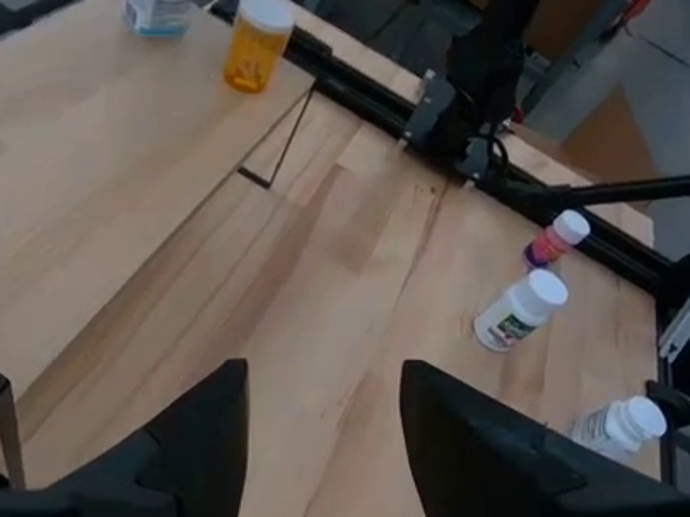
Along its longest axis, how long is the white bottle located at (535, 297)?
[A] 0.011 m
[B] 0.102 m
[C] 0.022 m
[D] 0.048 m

B

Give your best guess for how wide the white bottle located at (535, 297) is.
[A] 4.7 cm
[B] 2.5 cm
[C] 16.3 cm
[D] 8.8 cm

A

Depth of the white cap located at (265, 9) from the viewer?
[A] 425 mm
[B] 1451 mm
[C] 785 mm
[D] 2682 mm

A

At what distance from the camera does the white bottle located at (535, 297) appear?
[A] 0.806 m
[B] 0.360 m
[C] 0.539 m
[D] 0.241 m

C

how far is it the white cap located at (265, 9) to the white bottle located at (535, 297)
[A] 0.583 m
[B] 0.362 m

B

